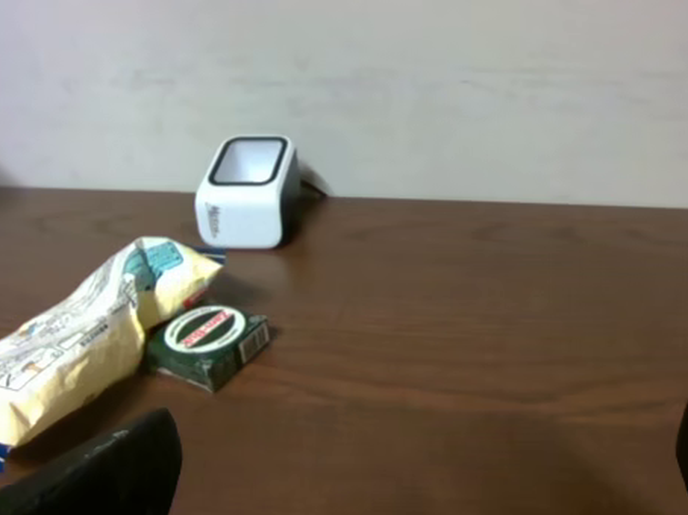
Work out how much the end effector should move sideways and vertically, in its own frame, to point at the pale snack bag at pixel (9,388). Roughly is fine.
left: 9 in, down: 4 in
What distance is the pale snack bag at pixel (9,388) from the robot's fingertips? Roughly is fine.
about 11 in
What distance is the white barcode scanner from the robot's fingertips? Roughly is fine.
about 17 in
